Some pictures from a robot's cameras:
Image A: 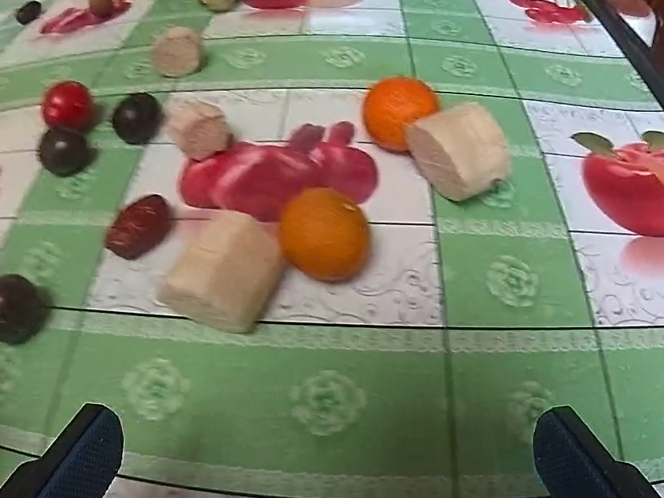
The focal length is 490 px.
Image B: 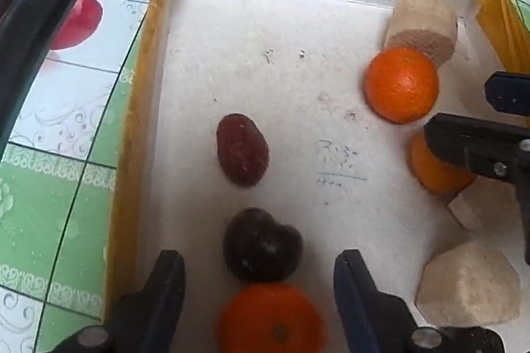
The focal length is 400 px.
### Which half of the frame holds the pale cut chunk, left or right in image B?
Right.

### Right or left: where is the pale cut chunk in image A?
Left.

